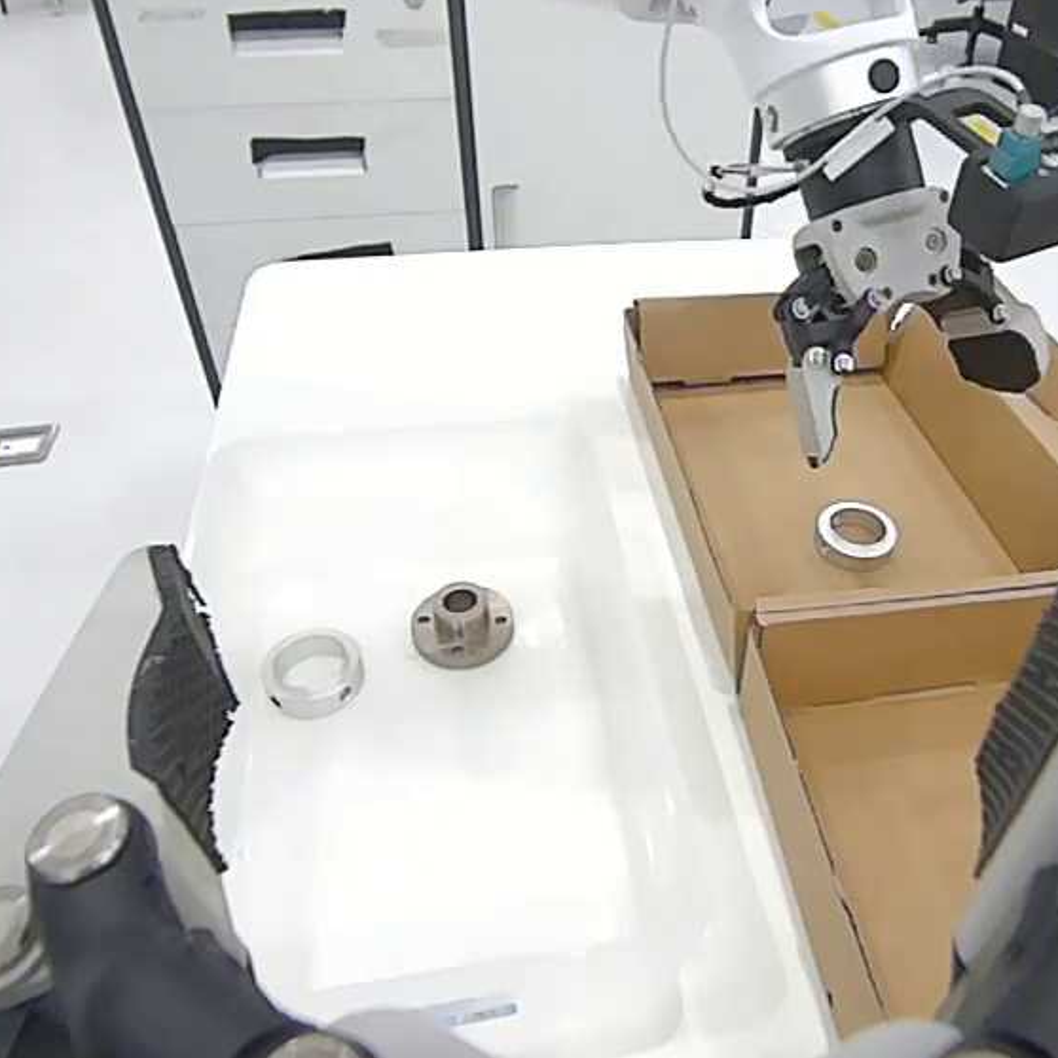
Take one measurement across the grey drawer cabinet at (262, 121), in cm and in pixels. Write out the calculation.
Actual size ≈ 38.7 cm
Opposite edges: (140, 158), (469, 59)
Size in the image = √((469 − 140)² + (158 − 59)²) = 344 px
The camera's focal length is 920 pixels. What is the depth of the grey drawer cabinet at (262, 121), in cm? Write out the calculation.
Depth = focal length × actual size ÷ size in the image = 920 × 38.7 ÷ 344 = 103.5 cm
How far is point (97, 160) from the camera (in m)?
2.626
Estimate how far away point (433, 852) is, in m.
0.411
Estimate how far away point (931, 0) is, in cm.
462.6
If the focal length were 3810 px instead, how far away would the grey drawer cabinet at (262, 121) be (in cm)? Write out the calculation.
Depth = focal length × actual size ÷ size in the image = 3810 × 38.7 ÷ 344 = 428.6 cm
